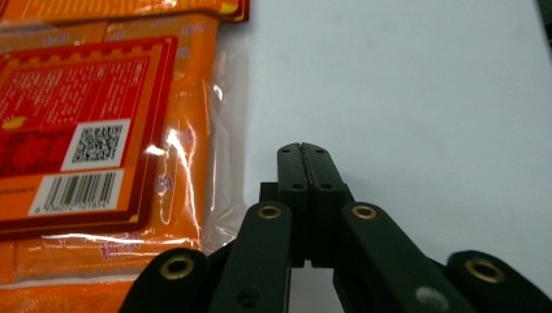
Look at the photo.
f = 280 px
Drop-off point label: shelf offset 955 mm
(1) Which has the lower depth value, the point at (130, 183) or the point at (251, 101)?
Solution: The point at (130, 183).
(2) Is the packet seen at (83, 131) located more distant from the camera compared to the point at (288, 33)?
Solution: No.
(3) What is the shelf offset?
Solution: 955 mm
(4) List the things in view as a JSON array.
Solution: ["orange and red packets", "black gripper", "white surface"]
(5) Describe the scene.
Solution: Shiny orange and red packets in clear plastic lie on the left of a pale, plain surface. One has a QR code and a barcode on its label. A black gripper with brass-coloured rings at its joints reaches in from the bottom, its fingers closed.
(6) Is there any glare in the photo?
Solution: Yes, on the shiny plastic wrapping
